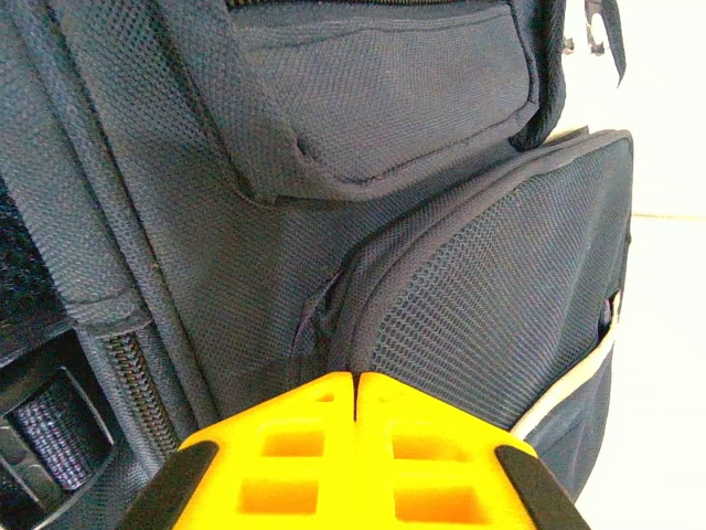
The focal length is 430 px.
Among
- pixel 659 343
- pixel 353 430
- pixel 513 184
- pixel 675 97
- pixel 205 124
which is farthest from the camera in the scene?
pixel 659 343

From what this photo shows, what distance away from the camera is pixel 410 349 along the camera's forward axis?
4.76 inches

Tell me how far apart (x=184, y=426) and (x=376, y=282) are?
6.0 centimetres

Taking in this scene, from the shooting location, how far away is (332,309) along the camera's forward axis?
124 mm

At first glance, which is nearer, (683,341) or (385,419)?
(385,419)

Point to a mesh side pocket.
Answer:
(496, 297)

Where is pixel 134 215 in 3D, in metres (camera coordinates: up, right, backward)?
(0.010, -0.045, -0.089)

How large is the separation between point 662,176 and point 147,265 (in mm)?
709

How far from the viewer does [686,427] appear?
554mm

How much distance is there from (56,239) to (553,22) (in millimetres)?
198

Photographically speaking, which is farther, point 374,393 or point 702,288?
point 702,288

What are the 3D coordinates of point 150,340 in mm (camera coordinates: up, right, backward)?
(-17, -45, -96)

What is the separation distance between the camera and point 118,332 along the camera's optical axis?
9.2 cm

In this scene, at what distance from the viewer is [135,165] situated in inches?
3.43

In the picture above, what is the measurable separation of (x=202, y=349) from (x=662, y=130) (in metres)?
0.62

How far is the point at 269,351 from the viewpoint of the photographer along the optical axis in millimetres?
117

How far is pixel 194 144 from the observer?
3.63 inches

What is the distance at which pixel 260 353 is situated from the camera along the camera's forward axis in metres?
0.12
